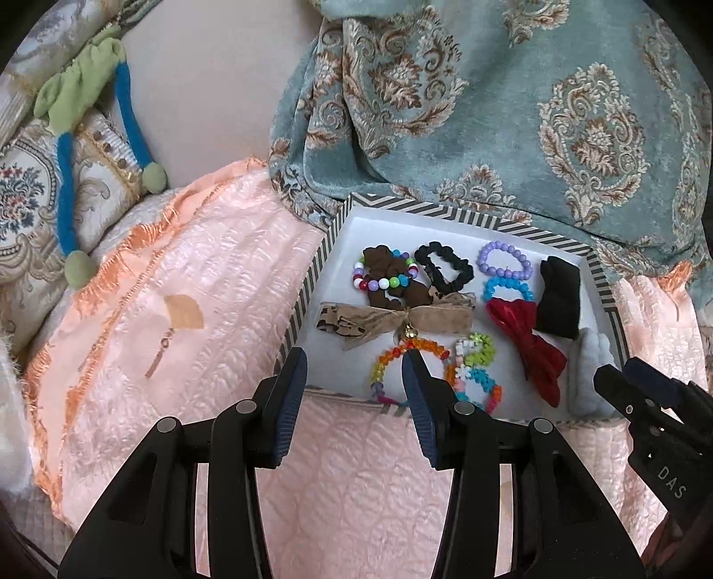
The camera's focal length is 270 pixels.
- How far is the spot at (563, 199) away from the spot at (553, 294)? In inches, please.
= 6.5
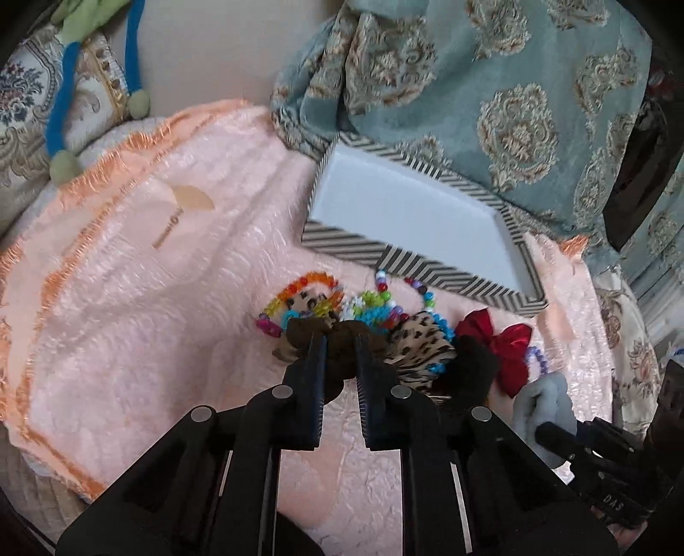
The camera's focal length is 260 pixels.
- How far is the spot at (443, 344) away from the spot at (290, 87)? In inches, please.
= 17.2
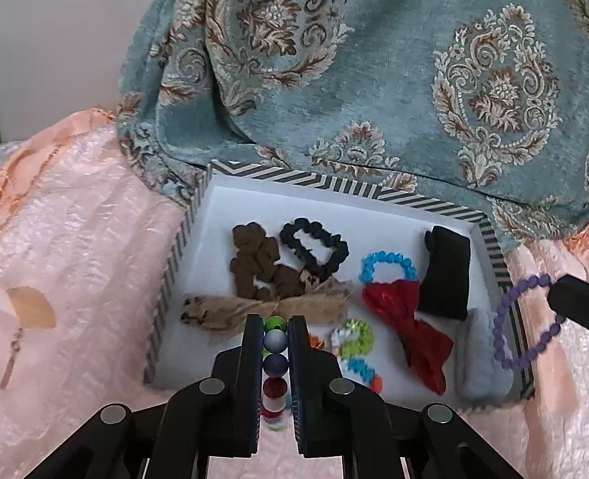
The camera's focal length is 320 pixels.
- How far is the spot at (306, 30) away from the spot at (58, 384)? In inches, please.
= 16.6
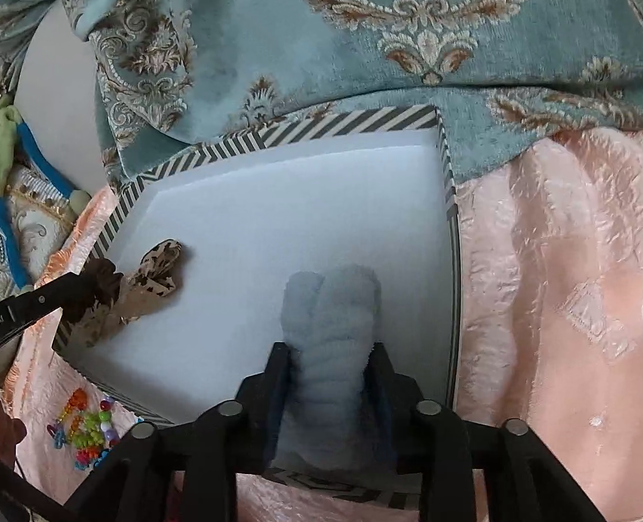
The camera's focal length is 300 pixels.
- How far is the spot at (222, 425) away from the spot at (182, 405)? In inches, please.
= 4.7
